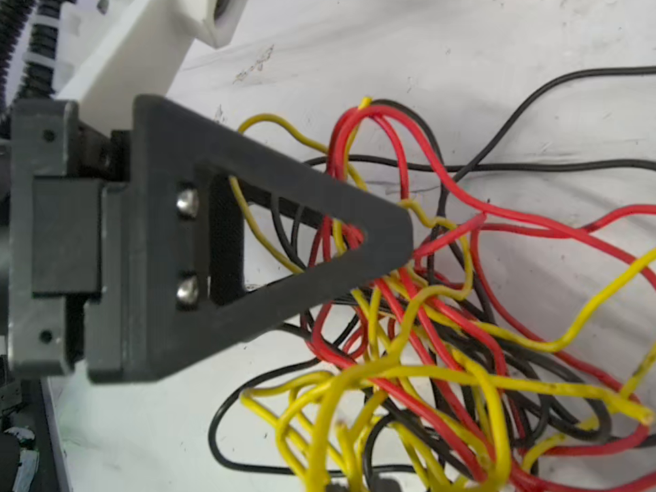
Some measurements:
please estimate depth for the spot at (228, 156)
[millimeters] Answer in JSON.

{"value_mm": 118}

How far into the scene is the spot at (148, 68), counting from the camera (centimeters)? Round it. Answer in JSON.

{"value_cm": 15}

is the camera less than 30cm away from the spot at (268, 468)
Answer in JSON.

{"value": true}

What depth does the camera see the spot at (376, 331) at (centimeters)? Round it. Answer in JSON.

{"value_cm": 15}

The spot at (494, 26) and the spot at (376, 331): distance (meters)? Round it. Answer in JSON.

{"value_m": 0.19}

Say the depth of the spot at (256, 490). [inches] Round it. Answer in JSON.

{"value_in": 9}

